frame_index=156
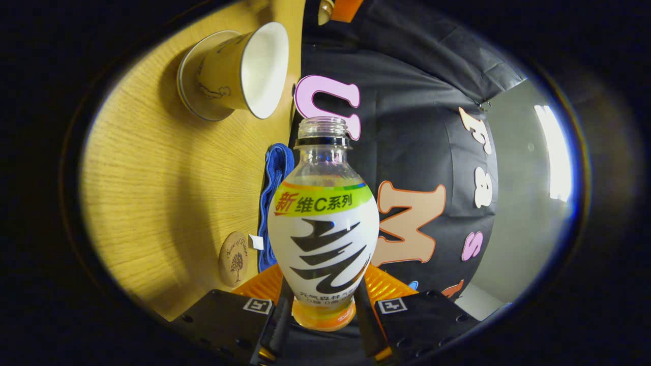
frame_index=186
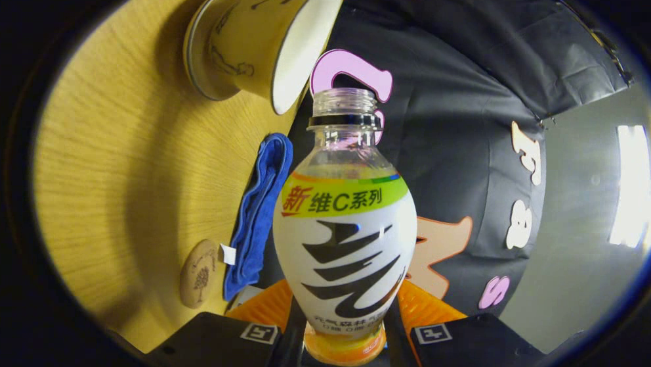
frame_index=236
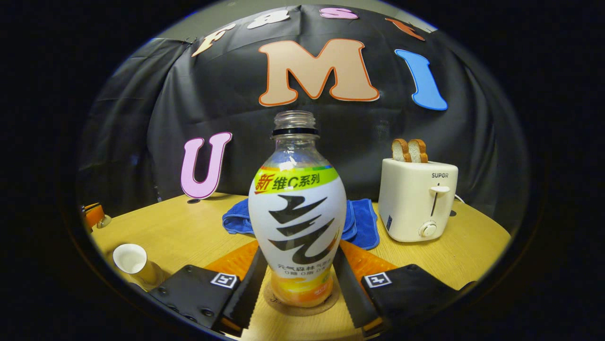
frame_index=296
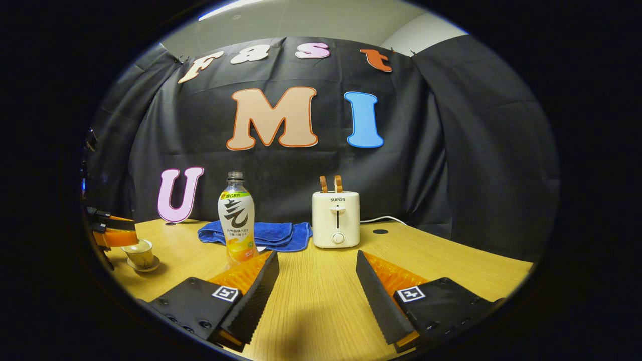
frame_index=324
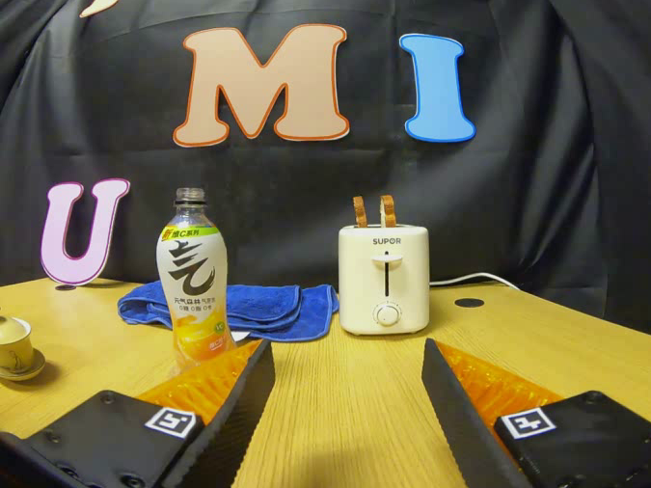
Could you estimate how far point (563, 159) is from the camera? 23.4 inches
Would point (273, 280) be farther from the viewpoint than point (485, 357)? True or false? true
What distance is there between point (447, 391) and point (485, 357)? 10.9 inches
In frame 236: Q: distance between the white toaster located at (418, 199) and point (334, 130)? 14.0 inches
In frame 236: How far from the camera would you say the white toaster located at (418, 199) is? 8.0 inches
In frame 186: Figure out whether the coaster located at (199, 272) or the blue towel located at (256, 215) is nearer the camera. the coaster
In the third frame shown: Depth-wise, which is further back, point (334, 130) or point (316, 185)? point (334, 130)
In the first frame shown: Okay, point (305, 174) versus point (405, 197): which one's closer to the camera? point (305, 174)
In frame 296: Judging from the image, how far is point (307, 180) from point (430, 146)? 25.6 inches
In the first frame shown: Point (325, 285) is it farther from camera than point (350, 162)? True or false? false
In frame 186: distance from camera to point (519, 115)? 28.9 inches
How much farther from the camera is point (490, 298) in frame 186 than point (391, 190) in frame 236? 14.2 inches
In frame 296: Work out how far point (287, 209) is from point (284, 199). 2.1 inches
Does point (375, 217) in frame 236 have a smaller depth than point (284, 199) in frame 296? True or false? true
